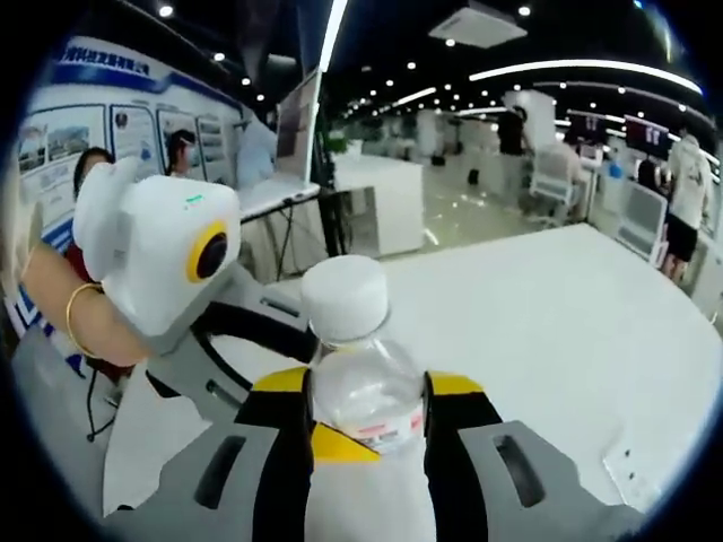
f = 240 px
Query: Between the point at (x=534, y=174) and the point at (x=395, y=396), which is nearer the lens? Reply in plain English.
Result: That's the point at (x=395, y=396).
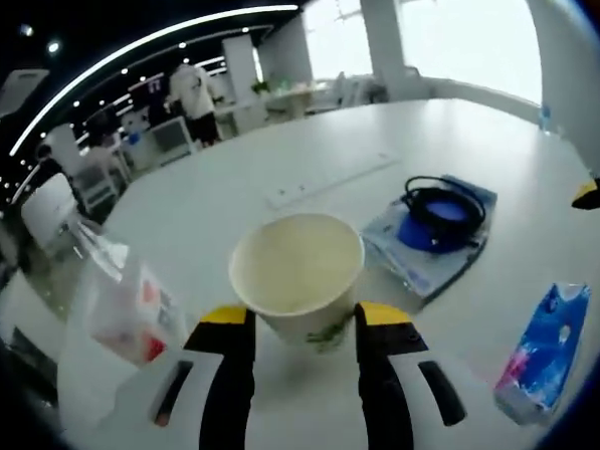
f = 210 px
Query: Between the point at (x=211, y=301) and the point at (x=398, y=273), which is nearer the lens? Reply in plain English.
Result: That's the point at (x=398, y=273).
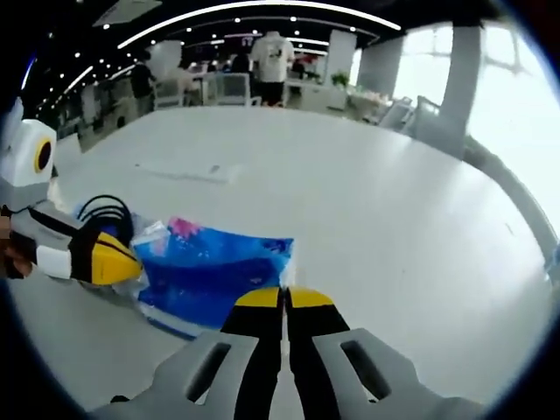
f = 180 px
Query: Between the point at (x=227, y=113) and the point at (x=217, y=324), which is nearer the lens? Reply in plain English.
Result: That's the point at (x=217, y=324).
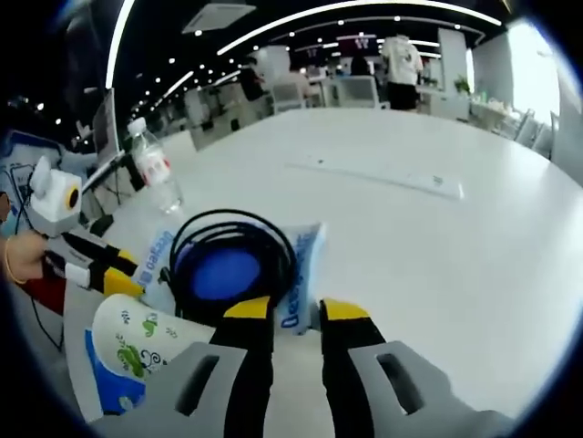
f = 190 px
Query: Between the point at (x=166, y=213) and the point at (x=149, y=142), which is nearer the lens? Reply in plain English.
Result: That's the point at (x=149, y=142).
